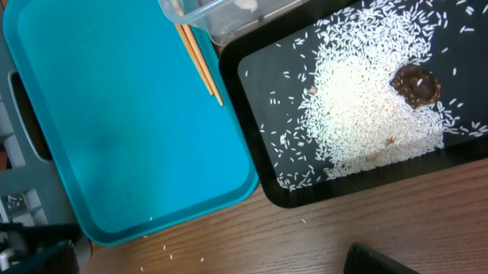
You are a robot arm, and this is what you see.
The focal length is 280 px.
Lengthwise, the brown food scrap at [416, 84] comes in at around 0.044m.
